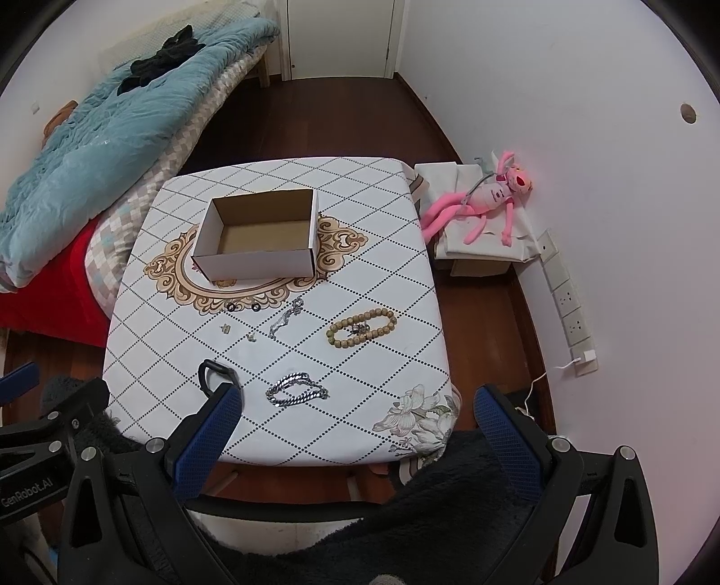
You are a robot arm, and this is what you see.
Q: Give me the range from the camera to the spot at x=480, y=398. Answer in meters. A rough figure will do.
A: approximately 0.10 m
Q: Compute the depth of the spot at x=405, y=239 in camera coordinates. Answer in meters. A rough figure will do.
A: approximately 0.45 m
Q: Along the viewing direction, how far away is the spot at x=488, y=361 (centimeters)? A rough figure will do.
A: approximately 82 cm
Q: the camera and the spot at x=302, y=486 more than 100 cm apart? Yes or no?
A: no
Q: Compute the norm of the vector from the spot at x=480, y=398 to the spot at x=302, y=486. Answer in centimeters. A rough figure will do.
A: approximately 72 cm
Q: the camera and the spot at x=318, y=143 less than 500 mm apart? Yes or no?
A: no
